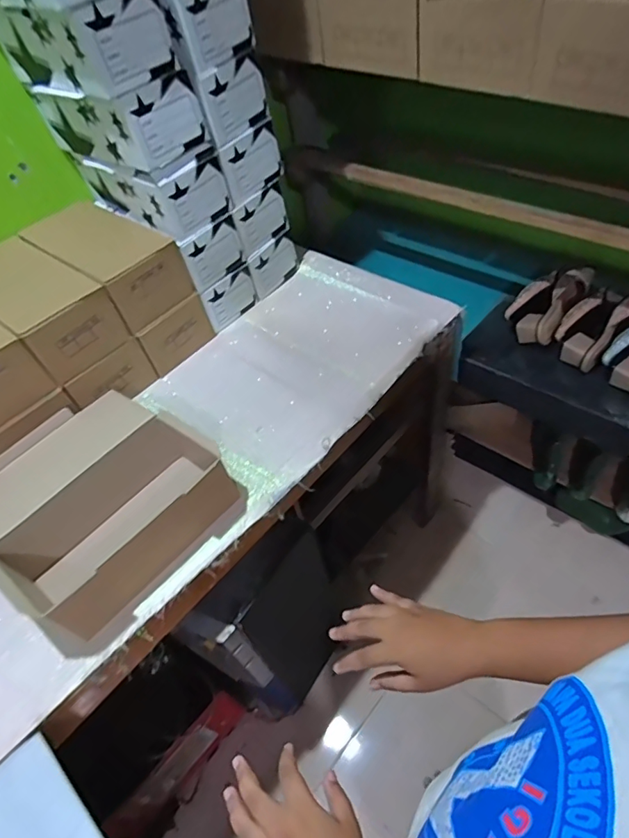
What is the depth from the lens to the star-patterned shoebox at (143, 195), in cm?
82.9
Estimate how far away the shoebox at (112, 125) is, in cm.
74.6
